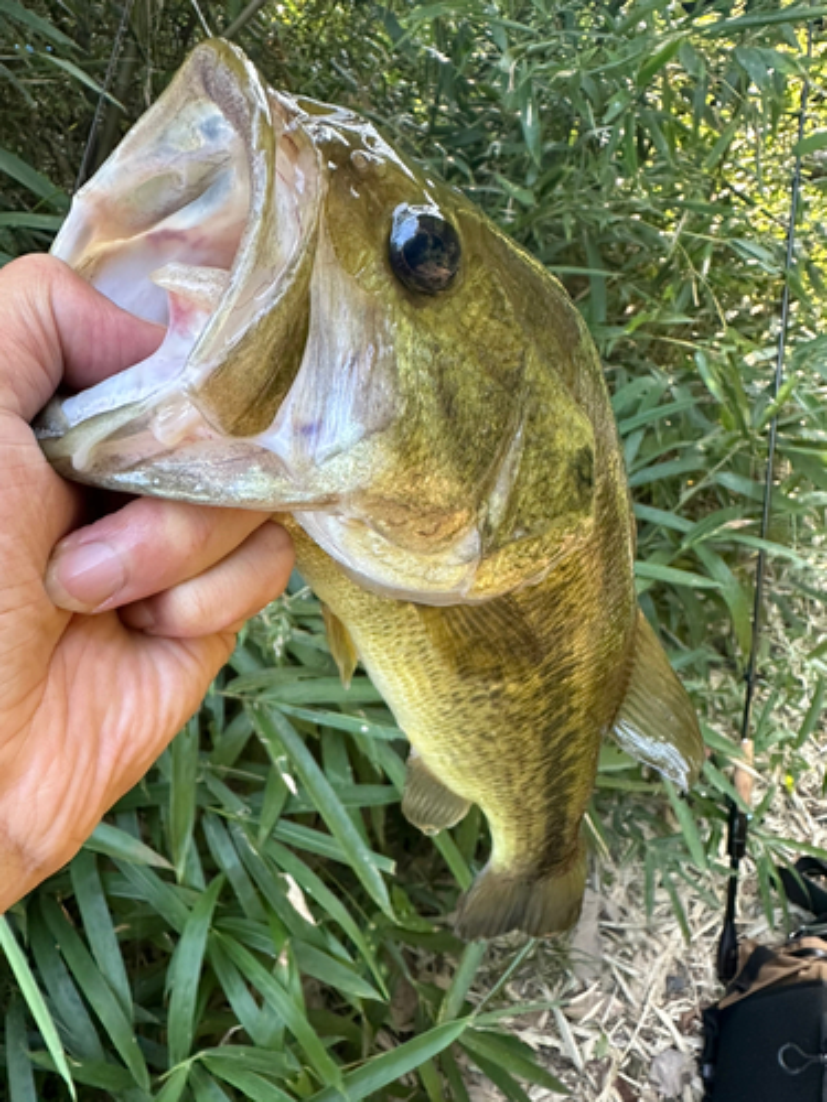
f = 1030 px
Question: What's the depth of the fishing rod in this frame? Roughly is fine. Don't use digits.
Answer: One thousand one hundred twenty-nine millimetres.

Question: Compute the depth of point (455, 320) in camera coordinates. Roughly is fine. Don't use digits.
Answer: Four hundred sixty-one millimetres.

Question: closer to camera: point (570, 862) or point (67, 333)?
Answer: Point (67, 333).

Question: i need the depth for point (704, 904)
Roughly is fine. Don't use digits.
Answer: One thousand three hundred ninety-six millimetres.

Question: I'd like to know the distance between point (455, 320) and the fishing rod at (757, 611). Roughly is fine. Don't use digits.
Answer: Seven hundred seventy-seven millimetres.

